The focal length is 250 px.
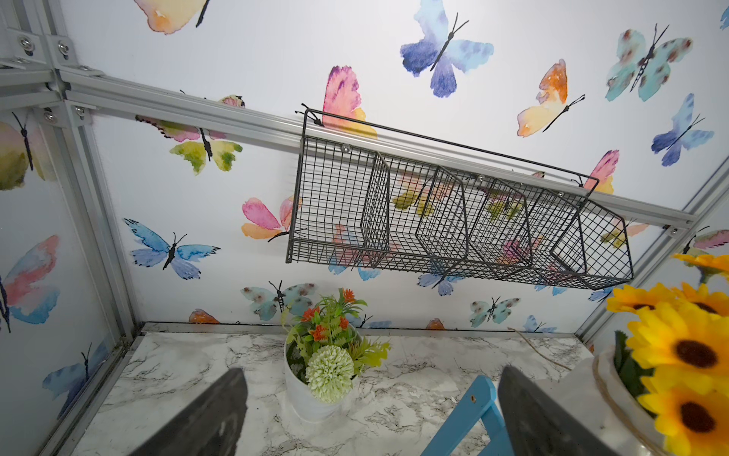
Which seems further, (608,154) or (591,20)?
(608,154)

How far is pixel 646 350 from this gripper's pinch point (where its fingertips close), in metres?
0.126

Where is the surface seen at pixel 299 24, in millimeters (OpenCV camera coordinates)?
(-88, -249, 328)

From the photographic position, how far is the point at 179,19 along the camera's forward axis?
0.305 metres

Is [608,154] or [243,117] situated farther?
[608,154]

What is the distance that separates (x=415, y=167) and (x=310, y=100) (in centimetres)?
18.9

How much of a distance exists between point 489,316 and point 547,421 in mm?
722

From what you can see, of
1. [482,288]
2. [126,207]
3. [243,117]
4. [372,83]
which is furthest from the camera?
[482,288]

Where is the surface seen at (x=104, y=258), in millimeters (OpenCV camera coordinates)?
(-422, 39, 409)

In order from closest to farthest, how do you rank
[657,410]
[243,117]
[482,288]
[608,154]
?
[657,410] < [243,117] < [608,154] < [482,288]

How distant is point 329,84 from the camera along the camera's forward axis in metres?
0.366

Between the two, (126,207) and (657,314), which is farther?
(126,207)

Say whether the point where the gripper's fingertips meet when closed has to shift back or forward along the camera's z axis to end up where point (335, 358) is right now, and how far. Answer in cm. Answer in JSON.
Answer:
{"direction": "forward", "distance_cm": 24.5}

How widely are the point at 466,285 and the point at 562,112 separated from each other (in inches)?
15.10

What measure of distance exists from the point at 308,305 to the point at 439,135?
423 millimetres

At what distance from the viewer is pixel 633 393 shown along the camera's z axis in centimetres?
16.1

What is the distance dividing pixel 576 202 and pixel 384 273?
1.357ft

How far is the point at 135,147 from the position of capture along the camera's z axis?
36.7cm

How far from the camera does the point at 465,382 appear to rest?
1.842ft

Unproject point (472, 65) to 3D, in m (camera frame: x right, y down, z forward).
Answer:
(0.159, -0.237, 0.388)

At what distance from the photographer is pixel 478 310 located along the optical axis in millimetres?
687

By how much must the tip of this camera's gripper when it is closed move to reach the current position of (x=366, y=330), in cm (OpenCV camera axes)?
(-0.4, 17.3, 52.5)

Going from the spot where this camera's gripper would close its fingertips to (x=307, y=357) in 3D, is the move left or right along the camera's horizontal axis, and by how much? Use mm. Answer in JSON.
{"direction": "left", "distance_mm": 86}

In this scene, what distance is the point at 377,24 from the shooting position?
0.343 meters

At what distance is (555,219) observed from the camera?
537 mm

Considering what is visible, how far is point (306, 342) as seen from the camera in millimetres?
377

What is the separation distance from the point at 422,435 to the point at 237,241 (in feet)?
1.523
